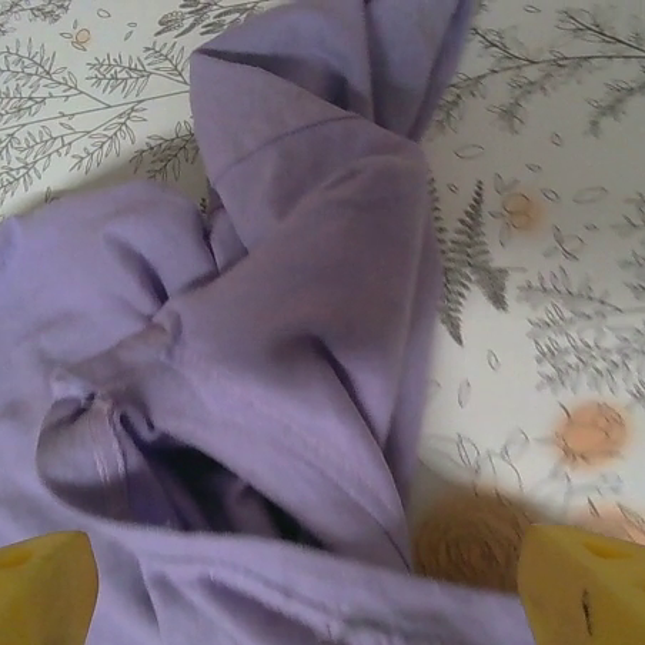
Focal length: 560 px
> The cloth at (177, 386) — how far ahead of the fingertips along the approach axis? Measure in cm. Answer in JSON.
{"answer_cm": 7.5}
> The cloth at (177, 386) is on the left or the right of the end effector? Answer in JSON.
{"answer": "left"}
